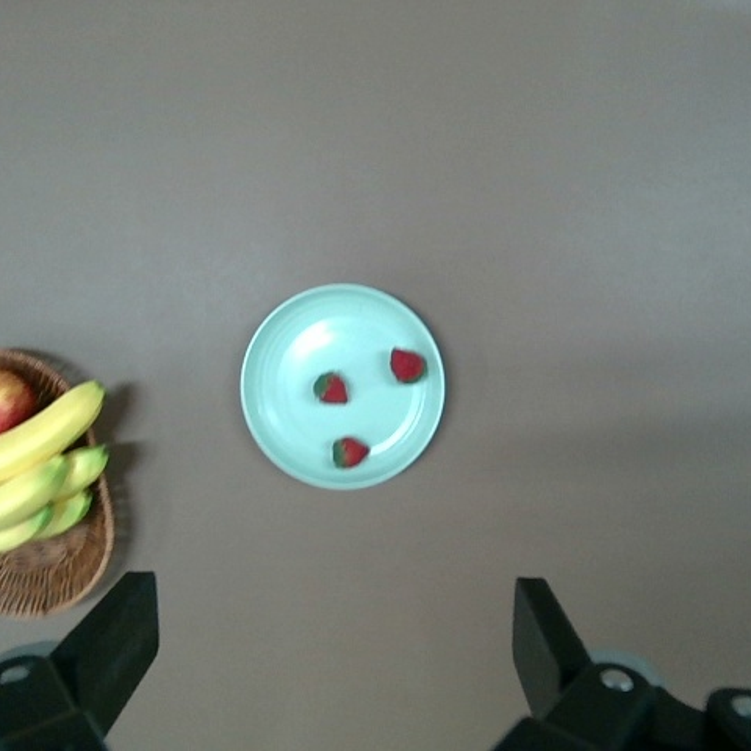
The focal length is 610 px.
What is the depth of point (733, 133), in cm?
57.4
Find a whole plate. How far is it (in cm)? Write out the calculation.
Position in the image: (287, 338)
Endpoints: (240, 386), (446, 386)
Size in pixels = 446 - 240 = 206 px
Real size ≈ 20.2 cm
Depth = focal length * real size / size in pixels = 610 * 20.2 / 206 = 59.8 cm
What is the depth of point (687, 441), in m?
0.605
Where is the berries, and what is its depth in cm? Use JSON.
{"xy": [330, 387], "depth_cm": 58.5}
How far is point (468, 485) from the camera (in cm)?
61.8
